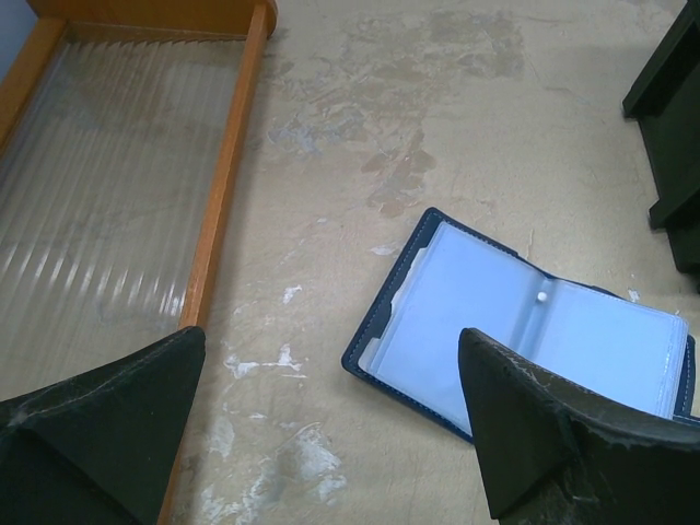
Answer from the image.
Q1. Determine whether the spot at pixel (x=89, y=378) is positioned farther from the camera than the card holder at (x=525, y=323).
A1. no

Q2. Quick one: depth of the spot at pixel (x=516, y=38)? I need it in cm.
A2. 33.4 centimeters

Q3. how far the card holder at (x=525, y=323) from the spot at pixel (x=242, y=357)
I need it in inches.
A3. 6.0 inches

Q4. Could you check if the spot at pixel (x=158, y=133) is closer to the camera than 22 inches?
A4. yes

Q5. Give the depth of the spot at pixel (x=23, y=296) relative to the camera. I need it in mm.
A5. 248 millimeters

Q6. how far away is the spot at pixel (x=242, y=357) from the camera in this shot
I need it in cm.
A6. 23.0 centimeters

